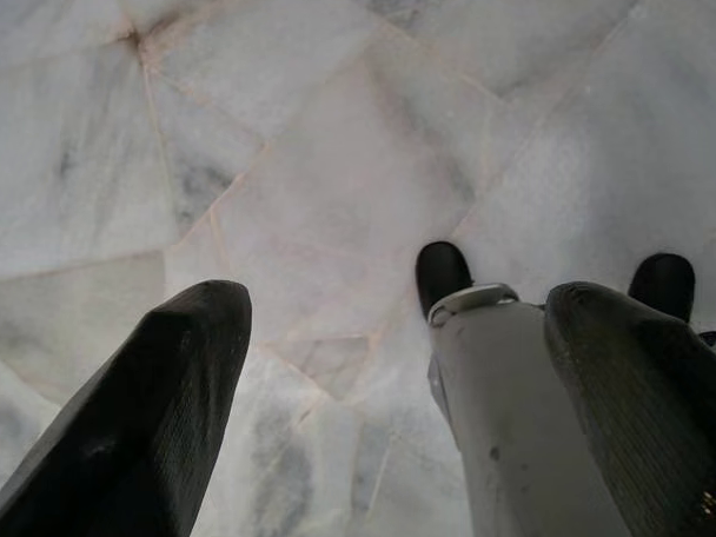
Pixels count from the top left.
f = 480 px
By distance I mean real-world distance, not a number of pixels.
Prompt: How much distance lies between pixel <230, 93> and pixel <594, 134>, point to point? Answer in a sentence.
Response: The distance is about 50.7 cm.

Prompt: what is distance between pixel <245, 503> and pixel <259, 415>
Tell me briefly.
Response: About 13.9 cm apart.

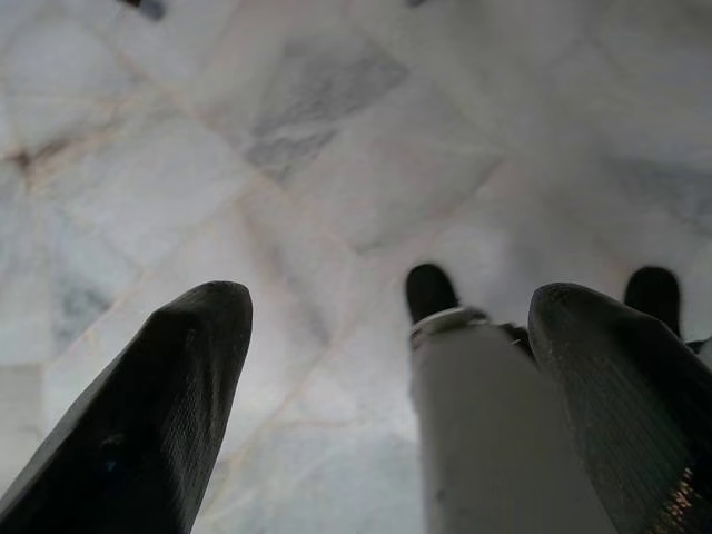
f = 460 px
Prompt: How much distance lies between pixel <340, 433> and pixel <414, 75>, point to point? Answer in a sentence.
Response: The distance is about 53.4 cm.

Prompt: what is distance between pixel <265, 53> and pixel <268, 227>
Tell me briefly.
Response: About 25.7 cm apart.

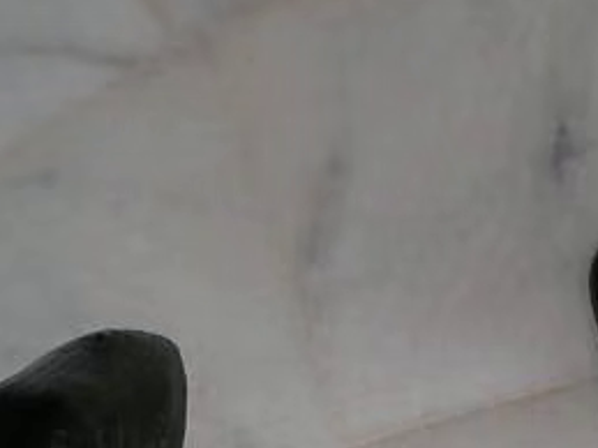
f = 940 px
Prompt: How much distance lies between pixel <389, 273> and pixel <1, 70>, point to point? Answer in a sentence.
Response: The distance is about 33.8 cm.

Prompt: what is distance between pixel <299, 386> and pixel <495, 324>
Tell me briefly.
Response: About 15.3 cm apart.

